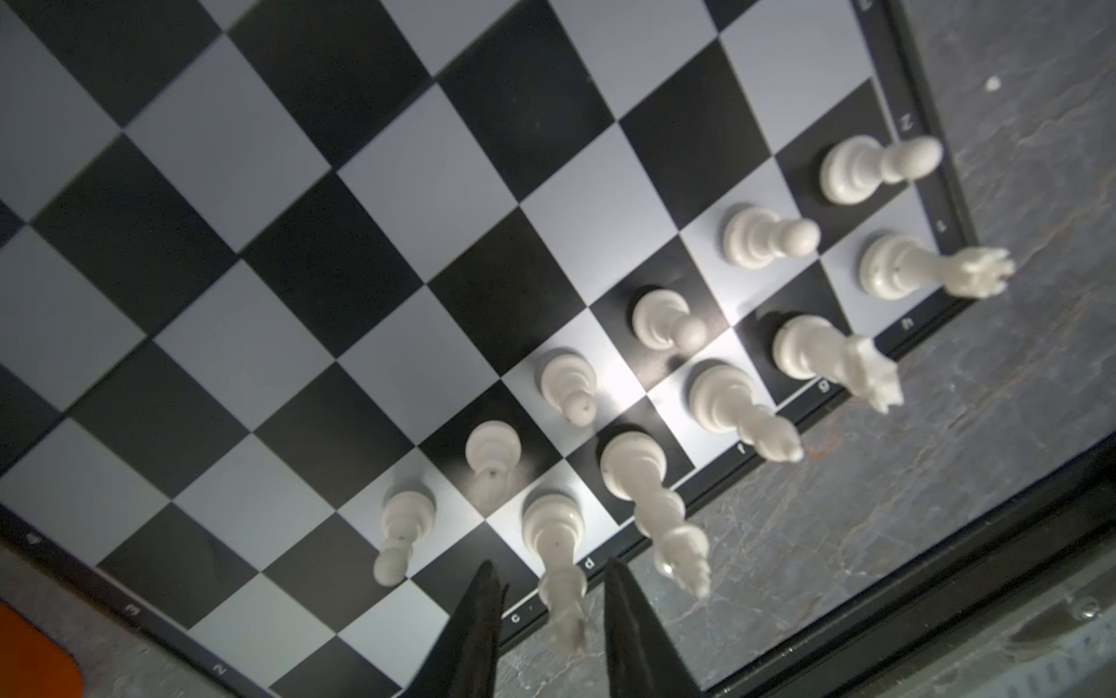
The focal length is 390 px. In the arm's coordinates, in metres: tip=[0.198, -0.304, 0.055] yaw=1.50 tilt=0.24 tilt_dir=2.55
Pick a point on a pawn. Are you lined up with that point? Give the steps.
Pawn: at (493, 450)
Where the gripper would land: (542, 526)
Error right in the picture ≈ -0.014 m
Error up in the picture ≈ 0.021 m
Picture right, in the arm's axes = (cos(yaw), sin(yaw)) = (cos(1.50), sin(1.50)) = (0.071, 0.997)
Picture up, in the arm's axes = (-sin(yaw), cos(yaw)) = (-0.997, 0.071)
Move = error right * picture right + error up * picture up = -0.014 * (0.071, 0.997) + 0.021 * (-0.997, 0.071) = (-0.022, -0.012) m
Goal = tip + move = (0.198, -0.304) + (-0.022, -0.012) = (0.176, -0.316) m
Distance to move = sqrt((-0.022)^2 + (-0.012)^2) = 0.025 m
Lined up (within 0.02 m)? 0.025 >= 0.02, so no
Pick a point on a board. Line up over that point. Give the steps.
Board: at (301, 242)
Where the gripper would land: (542, 526)
Error right in the picture ≈ -0.059 m
Error up in the picture ≈ 0.073 m
Picture right, in the arm's axes = (cos(yaw), sin(yaw)) = (cos(1.50), sin(1.50)) = (0.071, 0.997)
Picture up, in the arm's axes = (-sin(yaw), cos(yaw)) = (-0.997, 0.071)
Move = error right * picture right + error up * picture up = -0.059 * (0.071, 0.997) + 0.073 * (-0.997, 0.071) = (-0.077, -0.054) m
Goal = tip + move = (0.198, -0.304) + (-0.077, -0.054) = (0.121, -0.358) m
Distance to move = sqrt((-0.077)^2 + (-0.054)^2) = 0.094 m
Lined up before the move (within 0.02 m)? 0.094 >= 0.02, so no
